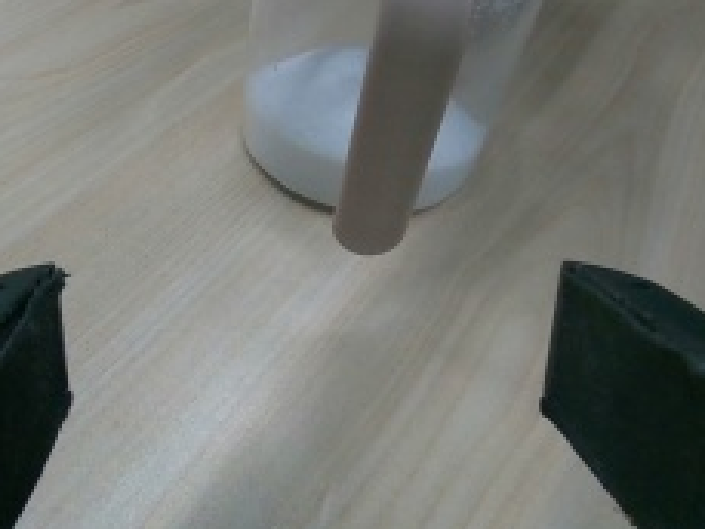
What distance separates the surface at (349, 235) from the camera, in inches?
I'd estimate 6.4 inches.
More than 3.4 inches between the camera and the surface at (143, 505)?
Yes.
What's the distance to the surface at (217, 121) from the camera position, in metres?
About 0.228 metres from the camera.
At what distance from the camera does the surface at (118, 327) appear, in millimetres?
Close to 167 millimetres.
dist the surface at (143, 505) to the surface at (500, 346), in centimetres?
~10.0 centimetres
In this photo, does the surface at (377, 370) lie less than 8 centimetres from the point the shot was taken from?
No.
